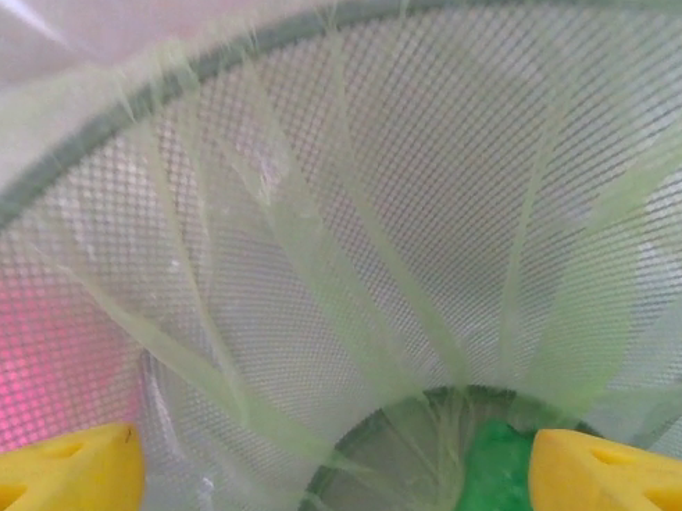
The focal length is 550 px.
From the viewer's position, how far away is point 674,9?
13.1cm

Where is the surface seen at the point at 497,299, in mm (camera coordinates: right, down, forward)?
(74, 21, 260)

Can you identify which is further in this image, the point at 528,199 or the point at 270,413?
the point at 270,413

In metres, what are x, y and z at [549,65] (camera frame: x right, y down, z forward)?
(0.060, -0.054, 0.155)

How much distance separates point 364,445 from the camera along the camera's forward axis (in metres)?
0.35

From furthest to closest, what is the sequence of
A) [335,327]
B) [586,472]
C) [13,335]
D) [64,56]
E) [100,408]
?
[64,56]
[335,327]
[100,408]
[13,335]
[586,472]

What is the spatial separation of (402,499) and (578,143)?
24.9 centimetres

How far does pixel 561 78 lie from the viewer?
0.16m

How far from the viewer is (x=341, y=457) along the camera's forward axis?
34.2 cm

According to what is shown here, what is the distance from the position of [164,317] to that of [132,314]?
15 mm

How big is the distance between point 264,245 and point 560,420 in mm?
222

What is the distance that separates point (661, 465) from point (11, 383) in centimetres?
15.9

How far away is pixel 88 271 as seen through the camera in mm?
166

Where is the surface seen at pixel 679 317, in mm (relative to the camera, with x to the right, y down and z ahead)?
(120, 22, 194)

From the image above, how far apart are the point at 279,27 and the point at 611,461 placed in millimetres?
137

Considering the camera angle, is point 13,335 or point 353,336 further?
point 353,336

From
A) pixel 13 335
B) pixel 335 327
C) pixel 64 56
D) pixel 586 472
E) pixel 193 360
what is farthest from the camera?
pixel 64 56

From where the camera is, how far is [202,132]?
168 mm

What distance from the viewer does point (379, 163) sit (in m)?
0.19

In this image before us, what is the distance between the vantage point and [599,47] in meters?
0.15

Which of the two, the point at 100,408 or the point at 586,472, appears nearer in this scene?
the point at 586,472

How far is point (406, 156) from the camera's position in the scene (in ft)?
0.63

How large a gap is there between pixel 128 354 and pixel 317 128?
101 mm
